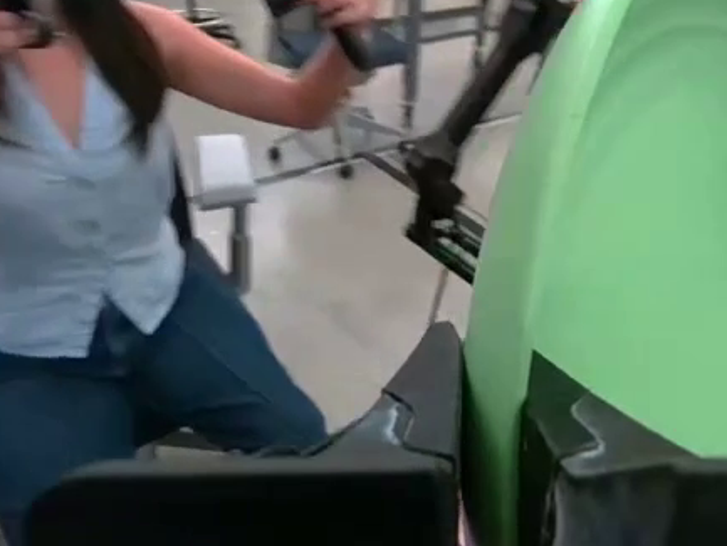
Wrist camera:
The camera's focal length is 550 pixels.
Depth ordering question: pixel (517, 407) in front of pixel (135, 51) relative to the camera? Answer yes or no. Yes.
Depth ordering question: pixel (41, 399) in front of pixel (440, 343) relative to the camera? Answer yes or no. No.
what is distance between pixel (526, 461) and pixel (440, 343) 3.4 cm.
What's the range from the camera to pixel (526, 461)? 6.8 cm.
